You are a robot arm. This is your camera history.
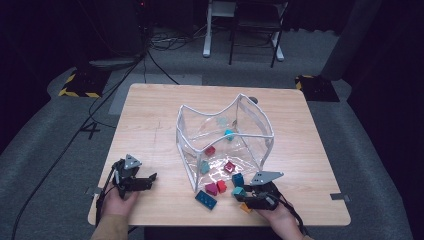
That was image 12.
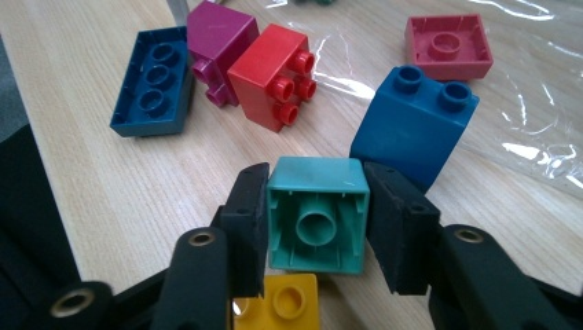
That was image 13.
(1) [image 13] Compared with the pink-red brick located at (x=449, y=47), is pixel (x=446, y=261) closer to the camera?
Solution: yes
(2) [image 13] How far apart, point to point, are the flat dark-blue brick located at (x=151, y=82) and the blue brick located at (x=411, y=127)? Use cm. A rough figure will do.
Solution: 13 cm
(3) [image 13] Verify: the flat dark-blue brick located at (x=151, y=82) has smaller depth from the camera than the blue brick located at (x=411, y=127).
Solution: no
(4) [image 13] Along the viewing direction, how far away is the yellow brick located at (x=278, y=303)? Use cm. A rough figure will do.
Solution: 9 cm
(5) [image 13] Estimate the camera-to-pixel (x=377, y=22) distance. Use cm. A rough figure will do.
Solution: 16 cm
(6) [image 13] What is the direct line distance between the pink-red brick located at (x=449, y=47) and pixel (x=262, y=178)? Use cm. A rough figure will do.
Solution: 11 cm
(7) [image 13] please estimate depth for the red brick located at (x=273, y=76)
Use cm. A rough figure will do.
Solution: 11 cm
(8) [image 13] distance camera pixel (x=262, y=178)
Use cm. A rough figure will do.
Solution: 9 cm
